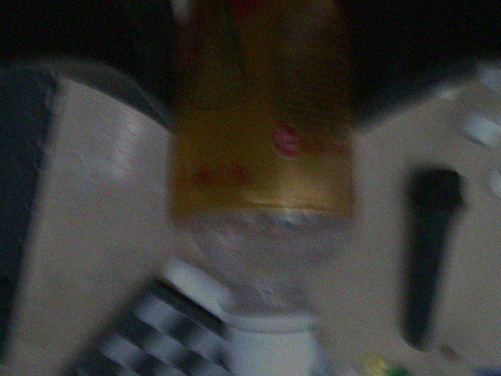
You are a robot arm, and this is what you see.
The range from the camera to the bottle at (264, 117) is 0.086 m.
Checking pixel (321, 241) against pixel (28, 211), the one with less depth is pixel (321, 241).
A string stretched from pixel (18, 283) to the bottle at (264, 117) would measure 0.384 m.
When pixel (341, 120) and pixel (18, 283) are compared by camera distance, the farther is pixel (18, 283).
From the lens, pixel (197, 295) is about 0.326 m away.
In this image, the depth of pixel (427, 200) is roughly 0.296 m.
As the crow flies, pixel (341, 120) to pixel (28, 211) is 0.334 m.
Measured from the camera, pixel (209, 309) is 0.337 m away.
